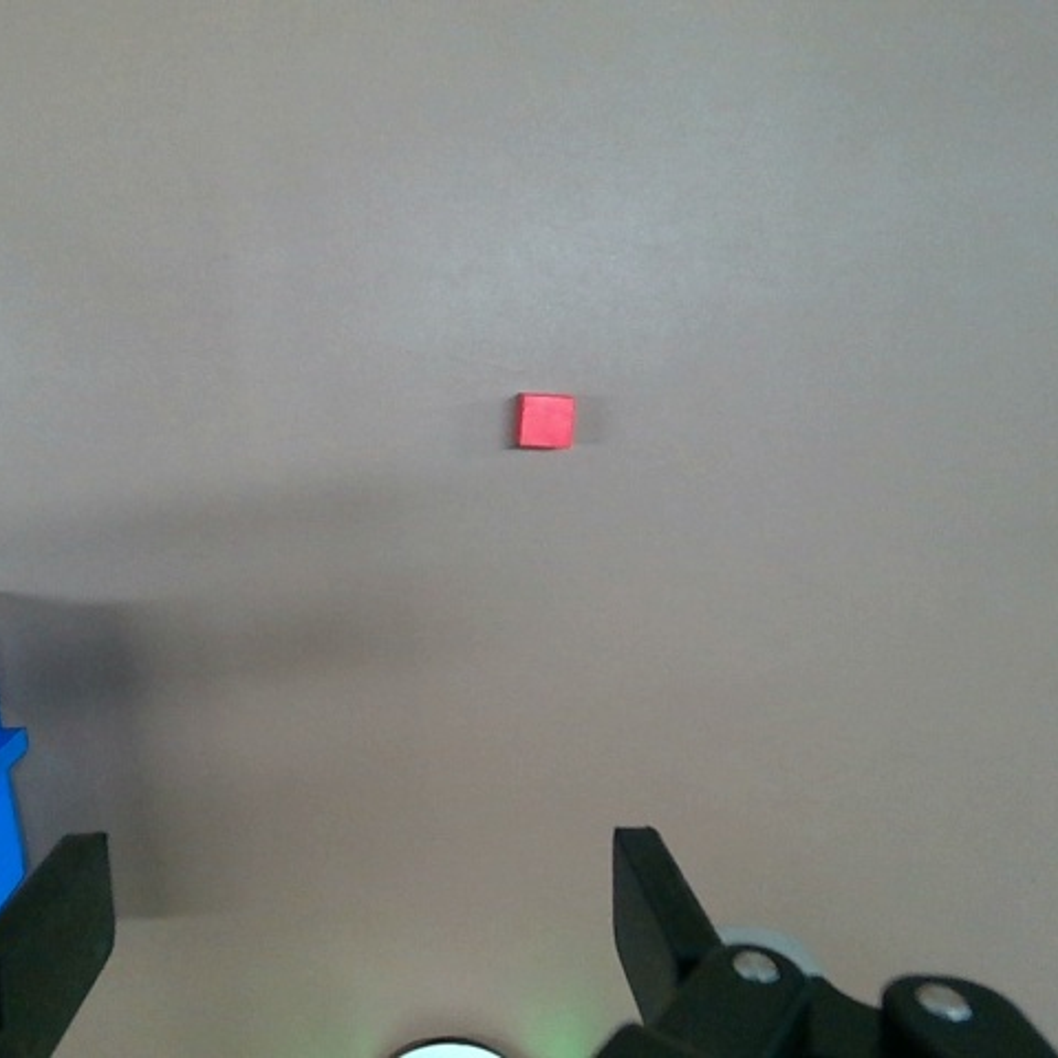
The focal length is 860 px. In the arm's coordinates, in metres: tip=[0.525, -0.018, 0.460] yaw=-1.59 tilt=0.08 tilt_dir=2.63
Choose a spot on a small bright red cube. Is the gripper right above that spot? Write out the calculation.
Small bright red cube: pixel (543, 413)
Going straight down, the gripper lands at: (421, 496)
Error right in the picture ≈ 0.085 m
Error up in the picture ≈ 0.061 m
Picture right, in the arm's axes = (cos(yaw), sin(yaw)) = (cos(-1.59), sin(-1.59)) = (-0.019, -1.000)
Picture up, in the arm's axes = (-sin(yaw), cos(yaw)) = (1.000, -0.019)
Move = error right · picture right + error up · picture up = 0.085 · (-0.019, -1.000) + 0.061 · (1.000, -0.019) = (0.059, -0.086) m
New position = tip + move = (0.525, -0.018) + (0.059, -0.086) = (0.584, -0.104) m
Distance to move = √(0.059² + (-0.086)²) = 0.104 m
Lined up (within 0.02 m)? 0.104 ≥ 0.02, so no
